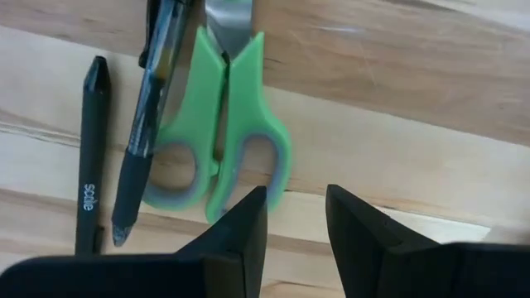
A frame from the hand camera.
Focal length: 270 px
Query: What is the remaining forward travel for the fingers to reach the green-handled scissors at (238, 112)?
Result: 1.3 cm
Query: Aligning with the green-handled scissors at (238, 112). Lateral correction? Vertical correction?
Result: Left by 2.2 cm, then up by 3.1 cm
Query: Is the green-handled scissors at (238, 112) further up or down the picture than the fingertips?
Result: Up
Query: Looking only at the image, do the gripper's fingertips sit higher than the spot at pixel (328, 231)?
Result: Yes
